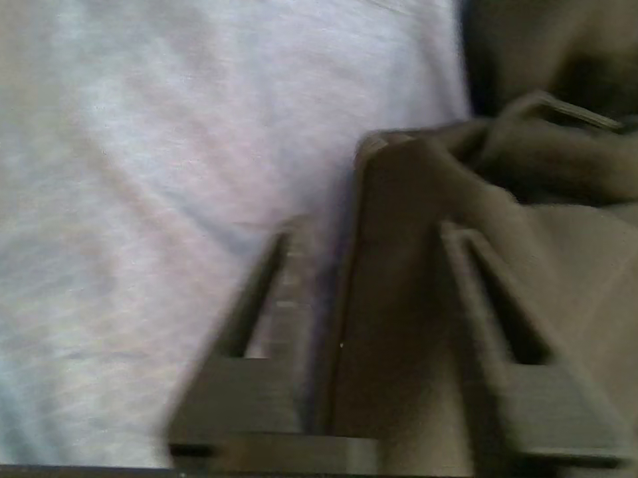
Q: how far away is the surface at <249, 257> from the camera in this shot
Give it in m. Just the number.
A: 0.181
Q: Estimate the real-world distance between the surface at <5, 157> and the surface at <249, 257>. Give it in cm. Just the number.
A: 9.5
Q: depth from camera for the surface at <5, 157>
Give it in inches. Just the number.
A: 6.3
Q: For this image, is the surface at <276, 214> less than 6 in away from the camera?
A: No
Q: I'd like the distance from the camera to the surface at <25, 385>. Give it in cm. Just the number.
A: 16.8
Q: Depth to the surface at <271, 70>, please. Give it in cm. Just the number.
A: 18.0
